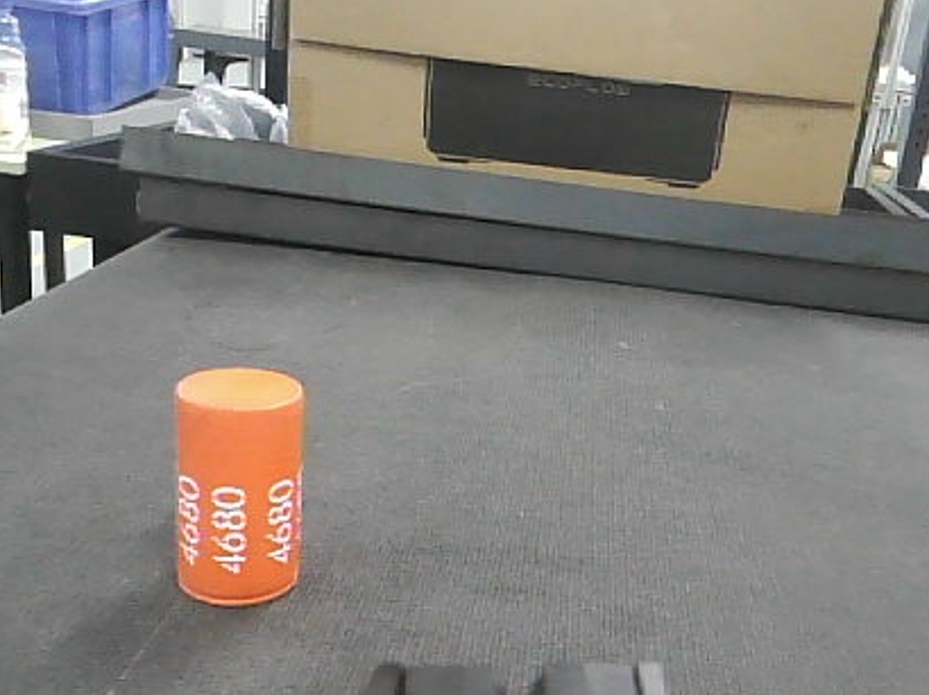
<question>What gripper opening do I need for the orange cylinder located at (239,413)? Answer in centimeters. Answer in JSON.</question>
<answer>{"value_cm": 4.3}</answer>
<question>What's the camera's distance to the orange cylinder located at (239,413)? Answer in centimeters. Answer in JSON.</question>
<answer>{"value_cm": 38.4}</answer>
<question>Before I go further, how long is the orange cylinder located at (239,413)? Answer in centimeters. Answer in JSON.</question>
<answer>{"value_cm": 8.6}</answer>
